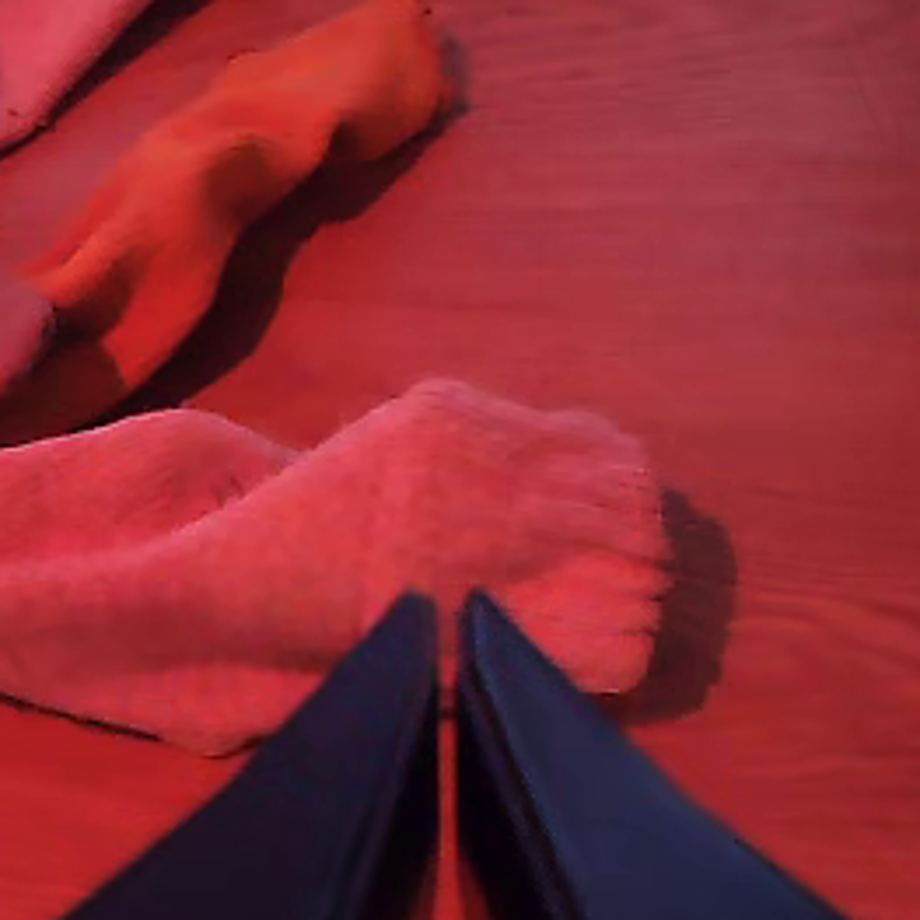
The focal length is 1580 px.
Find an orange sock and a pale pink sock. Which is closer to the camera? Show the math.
Orange sock: pixel (351, 89), depth: about 39.6 cm
Pale pink sock: pixel (166, 571), depth: about 27.6 cm
Depths: 27.6 < 39.6
Answer: pale pink sock
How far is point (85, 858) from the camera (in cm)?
30.4
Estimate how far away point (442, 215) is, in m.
0.398
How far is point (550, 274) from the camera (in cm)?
38.0
